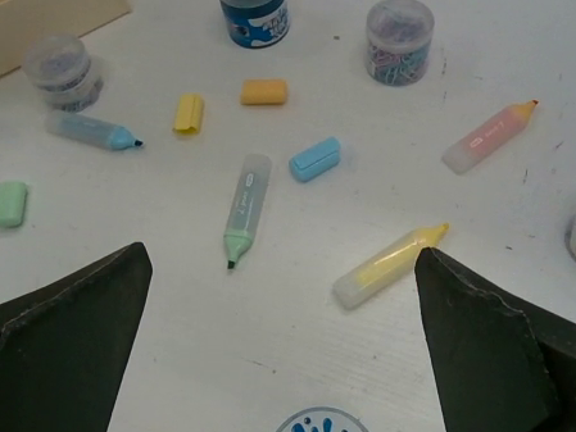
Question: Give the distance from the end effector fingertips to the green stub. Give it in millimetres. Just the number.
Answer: 377

